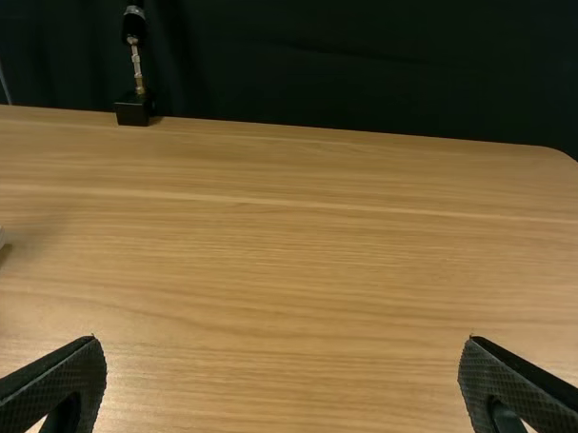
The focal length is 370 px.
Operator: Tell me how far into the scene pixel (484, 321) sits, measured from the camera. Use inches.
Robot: 11.9 in or so.
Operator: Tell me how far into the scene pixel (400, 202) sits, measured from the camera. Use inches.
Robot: 17.4 in or so.
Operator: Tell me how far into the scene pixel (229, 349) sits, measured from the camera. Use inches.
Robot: 10.2 in or so.
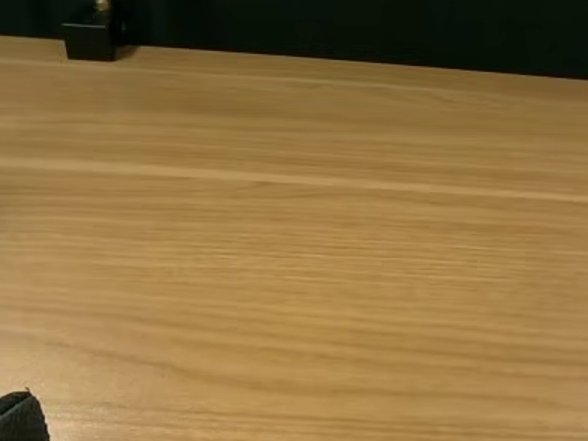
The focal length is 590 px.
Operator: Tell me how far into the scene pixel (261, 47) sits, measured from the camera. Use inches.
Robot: 28.3 in or so.
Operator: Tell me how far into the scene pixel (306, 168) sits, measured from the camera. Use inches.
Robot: 16.9 in or so.
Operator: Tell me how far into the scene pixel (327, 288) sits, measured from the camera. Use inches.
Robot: 13.0 in or so.
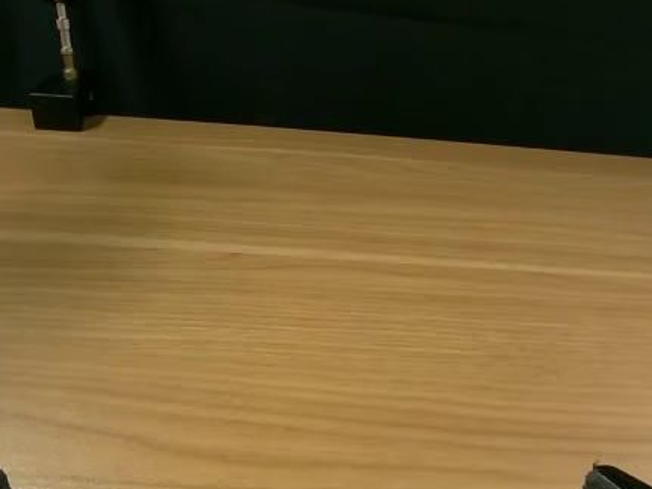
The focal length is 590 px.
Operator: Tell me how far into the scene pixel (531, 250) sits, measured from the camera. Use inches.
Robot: 17.9 in or so.
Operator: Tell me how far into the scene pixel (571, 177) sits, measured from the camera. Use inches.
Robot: 22.7 in or so.
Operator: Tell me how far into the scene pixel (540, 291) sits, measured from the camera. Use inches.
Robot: 16.1 in or so.
